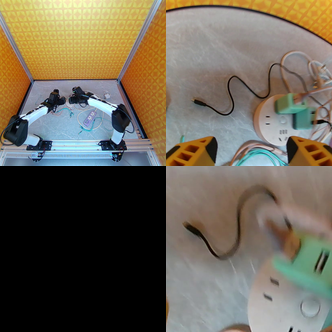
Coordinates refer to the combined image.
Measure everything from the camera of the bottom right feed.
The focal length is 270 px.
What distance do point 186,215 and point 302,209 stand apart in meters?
0.137

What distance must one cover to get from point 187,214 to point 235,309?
0.415 feet

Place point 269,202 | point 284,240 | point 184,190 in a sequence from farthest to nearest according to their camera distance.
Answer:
point 184,190 → point 269,202 → point 284,240

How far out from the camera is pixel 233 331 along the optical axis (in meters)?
0.234

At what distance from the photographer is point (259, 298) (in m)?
0.207

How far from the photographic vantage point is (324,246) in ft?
0.489

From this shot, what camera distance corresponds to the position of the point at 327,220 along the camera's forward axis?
0.229 m

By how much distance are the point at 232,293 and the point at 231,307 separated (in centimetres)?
1.3

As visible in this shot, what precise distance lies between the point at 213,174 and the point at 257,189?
0.066m

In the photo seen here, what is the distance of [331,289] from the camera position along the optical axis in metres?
0.145

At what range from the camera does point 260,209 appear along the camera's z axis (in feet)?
0.861

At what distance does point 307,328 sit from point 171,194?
0.785 feet

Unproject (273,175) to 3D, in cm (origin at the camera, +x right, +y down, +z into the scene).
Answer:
(2.3, -7.5, 26.7)

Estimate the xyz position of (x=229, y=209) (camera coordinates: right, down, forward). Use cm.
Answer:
(-2.1, -4.1, 28.0)

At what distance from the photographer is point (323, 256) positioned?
5.81 inches

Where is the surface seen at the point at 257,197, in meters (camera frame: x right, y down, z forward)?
(0.008, -0.051, 0.268)

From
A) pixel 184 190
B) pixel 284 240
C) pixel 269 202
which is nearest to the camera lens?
pixel 284 240

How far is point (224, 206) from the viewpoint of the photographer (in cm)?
28.4

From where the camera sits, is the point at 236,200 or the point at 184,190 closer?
the point at 236,200

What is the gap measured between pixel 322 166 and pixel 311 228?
0.215 feet

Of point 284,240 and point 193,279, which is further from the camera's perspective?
point 193,279

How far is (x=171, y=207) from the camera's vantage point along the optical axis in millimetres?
323
